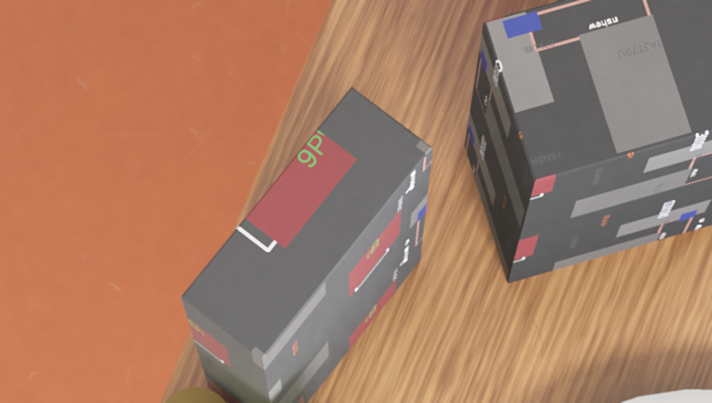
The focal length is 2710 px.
Question: If I'm looking through this camera, how far away is the box at (312, 259)? (Unit: centimetres) Leave out the unit.
Answer: 95.0

Question: If I'm looking through this camera, how far away is the point at (411, 263)? (Unit: centimetres) Leave out the unit.
Answer: 112.4

Question: If I'm looking through this camera, how far away is the point at (214, 50)? (Unit: centimetres) Leave out the unit.
Answer: 210.5

Question: If I'm looking through this camera, how far away is the point at (136, 43)? (Unit: centimetres) Leave out the unit.
Answer: 210.7

